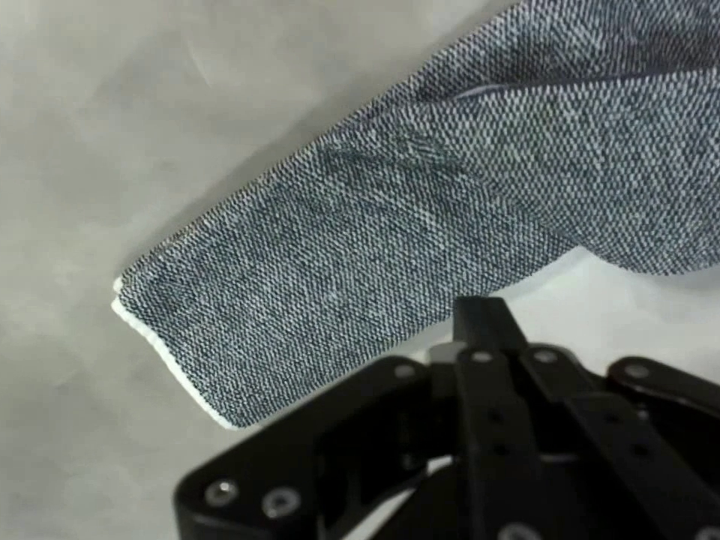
The towel at (355, 256) lies at roughly 33 cm from the camera.
The estimated depth of pixel (560, 454) from the camera is 10 cm.
Between pixel (125, 145) and the towel at (355, 256), the distance is 15 cm.
The scene depth at pixel (703, 141) is 27 cm.
From the lens, pixel (589, 155) is about 28 cm away.
From where the picture was taken, pixel (125, 145) is about 34 cm away.
From the lens, pixel (508, 389) is about 11 cm away.
